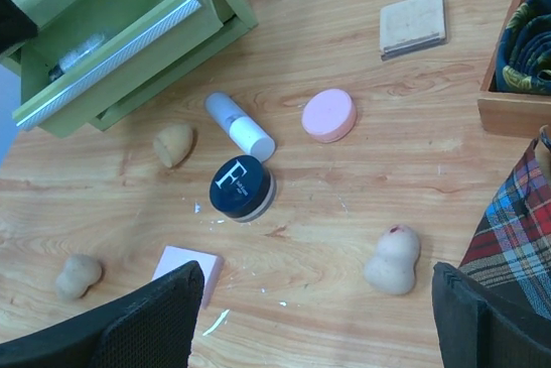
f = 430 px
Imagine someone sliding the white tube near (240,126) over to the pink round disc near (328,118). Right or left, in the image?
Right.
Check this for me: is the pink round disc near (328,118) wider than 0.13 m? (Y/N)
N.
